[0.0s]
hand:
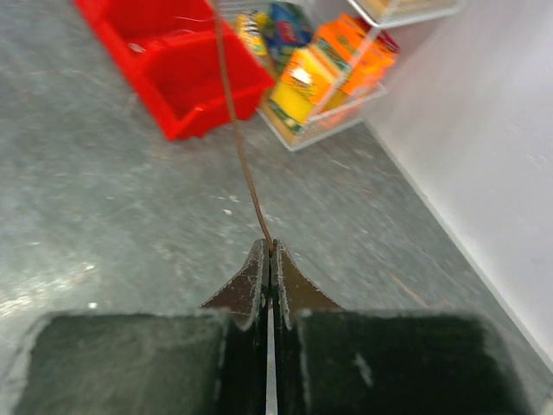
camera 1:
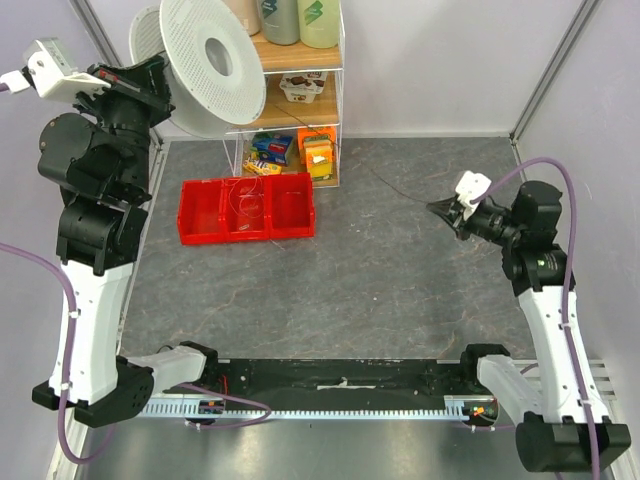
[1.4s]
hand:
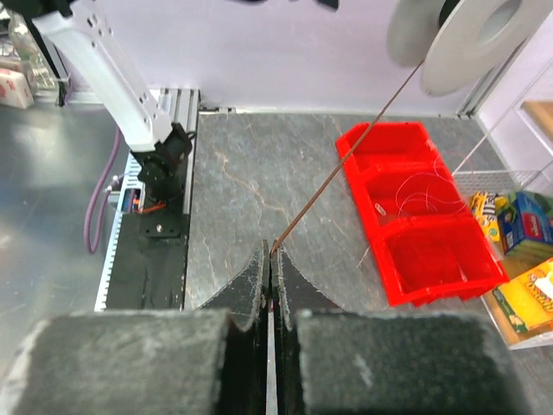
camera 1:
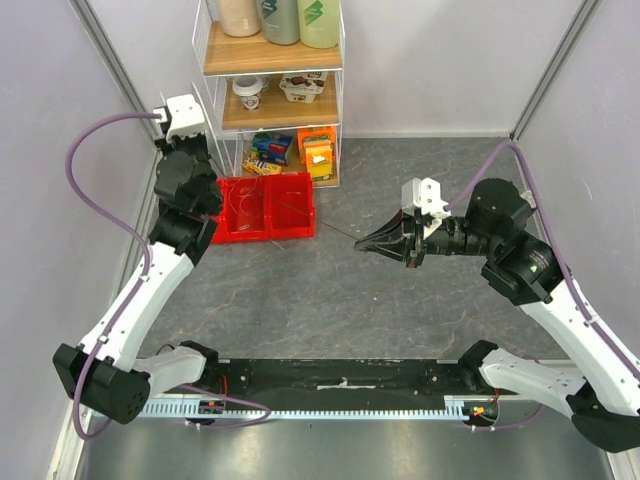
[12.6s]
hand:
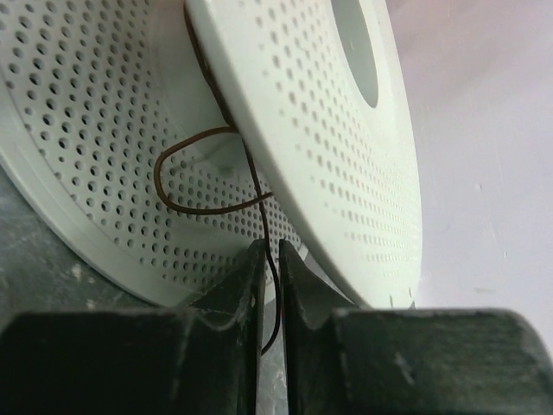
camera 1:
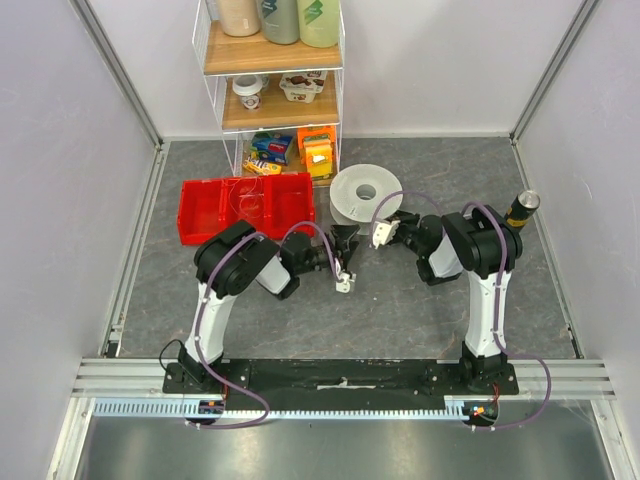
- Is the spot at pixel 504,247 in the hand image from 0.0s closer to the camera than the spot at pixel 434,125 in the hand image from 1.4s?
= Yes
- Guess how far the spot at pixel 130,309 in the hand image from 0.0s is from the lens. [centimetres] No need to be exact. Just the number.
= 39
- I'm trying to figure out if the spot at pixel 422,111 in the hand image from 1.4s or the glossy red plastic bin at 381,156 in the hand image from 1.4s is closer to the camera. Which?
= glossy red plastic bin at 381,156 in the hand image from 1.4s
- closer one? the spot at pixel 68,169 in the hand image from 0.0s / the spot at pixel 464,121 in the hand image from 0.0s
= spot at pixel 68,169 in the hand image from 0.0s
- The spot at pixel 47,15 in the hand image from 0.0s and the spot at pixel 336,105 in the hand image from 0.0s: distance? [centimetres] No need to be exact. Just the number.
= 48
